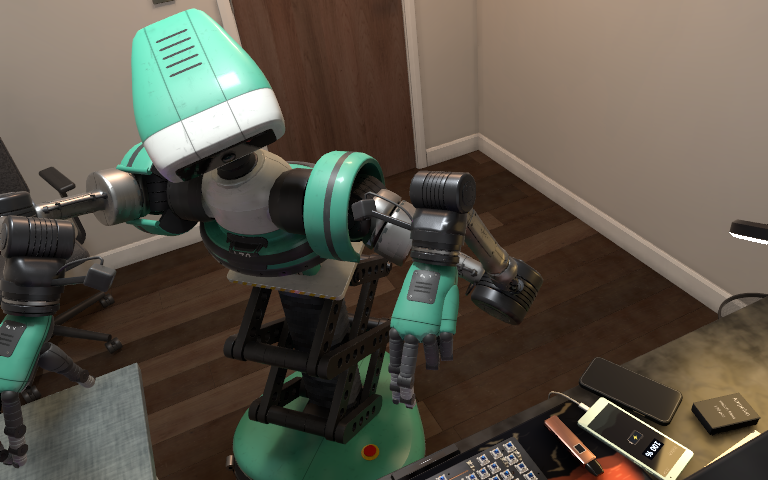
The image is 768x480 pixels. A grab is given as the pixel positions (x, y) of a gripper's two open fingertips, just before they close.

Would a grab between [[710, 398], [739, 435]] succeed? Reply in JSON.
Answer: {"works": true}

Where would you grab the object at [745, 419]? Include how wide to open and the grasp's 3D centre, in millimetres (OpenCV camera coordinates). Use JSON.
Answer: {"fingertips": [[712, 395], [745, 436]], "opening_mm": 83, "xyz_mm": [549, 279, 922]}

